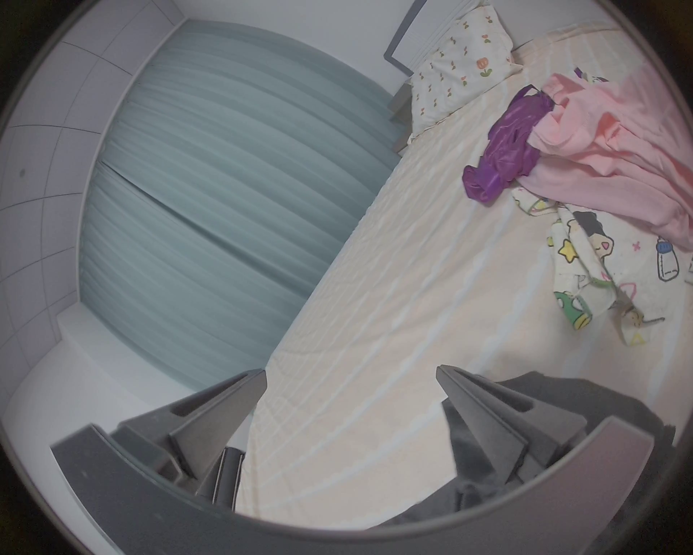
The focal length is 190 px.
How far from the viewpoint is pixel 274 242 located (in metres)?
1.239

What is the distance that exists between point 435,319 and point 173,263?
5.739ft

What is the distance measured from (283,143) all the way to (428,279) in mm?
1287

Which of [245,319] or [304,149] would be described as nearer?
[304,149]

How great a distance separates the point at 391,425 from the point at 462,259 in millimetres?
245

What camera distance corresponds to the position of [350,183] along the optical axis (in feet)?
3.923

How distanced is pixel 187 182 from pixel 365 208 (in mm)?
1315

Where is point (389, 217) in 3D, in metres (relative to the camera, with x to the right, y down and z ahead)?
(0.145, -0.199, 0.595)

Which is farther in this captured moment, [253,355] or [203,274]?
[253,355]

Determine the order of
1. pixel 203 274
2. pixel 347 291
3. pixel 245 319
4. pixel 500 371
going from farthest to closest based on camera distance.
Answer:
pixel 245 319 → pixel 203 274 → pixel 347 291 → pixel 500 371

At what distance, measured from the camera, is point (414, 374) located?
0.710 feet

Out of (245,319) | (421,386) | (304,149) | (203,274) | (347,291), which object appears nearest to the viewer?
(421,386)

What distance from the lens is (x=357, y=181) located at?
1.199 metres

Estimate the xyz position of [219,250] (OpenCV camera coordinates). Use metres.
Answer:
(-0.910, -0.192, 1.188)

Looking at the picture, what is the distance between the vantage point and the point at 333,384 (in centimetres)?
36.4

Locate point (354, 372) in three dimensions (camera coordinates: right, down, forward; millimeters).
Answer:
(16, 178, 328)

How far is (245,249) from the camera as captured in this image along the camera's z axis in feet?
4.006

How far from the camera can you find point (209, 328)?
136.5cm

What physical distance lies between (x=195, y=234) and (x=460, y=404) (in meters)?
1.602

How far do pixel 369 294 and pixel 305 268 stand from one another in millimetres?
963

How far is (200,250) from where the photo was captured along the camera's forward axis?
1163mm

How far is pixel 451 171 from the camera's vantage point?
0.381 metres

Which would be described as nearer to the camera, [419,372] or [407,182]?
[419,372]
